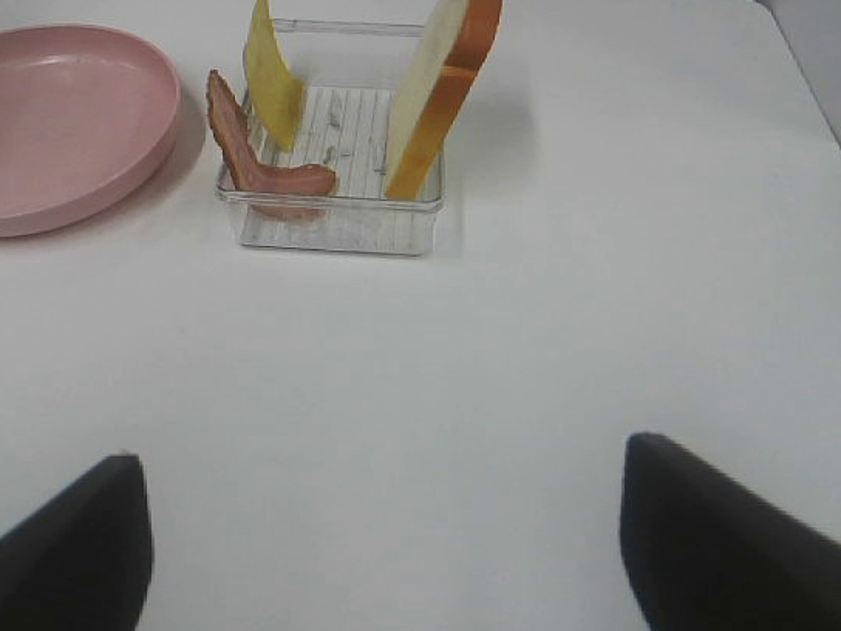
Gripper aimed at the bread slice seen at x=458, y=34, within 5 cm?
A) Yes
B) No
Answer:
B
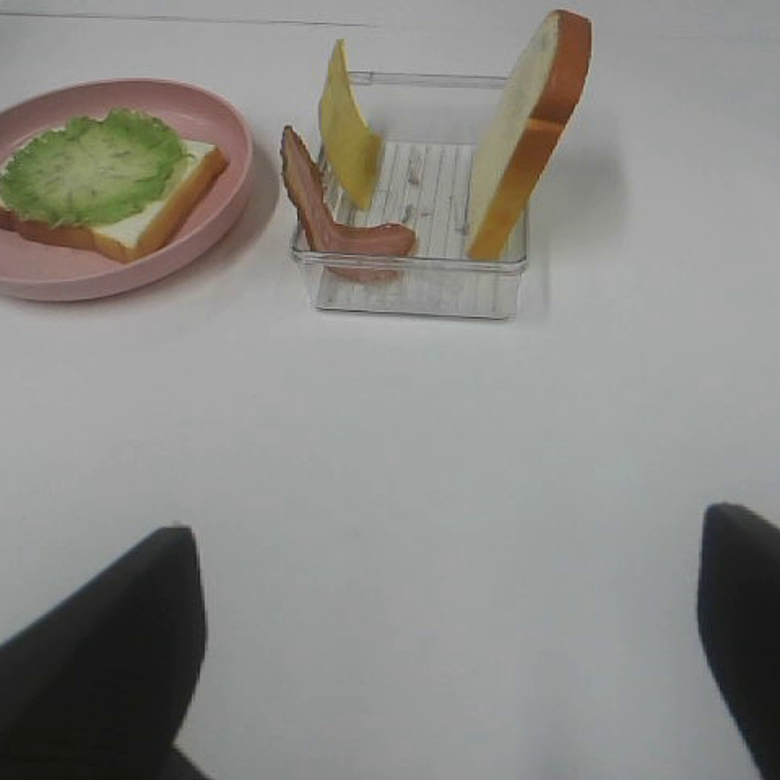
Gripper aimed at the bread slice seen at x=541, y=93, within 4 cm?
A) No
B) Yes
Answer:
A
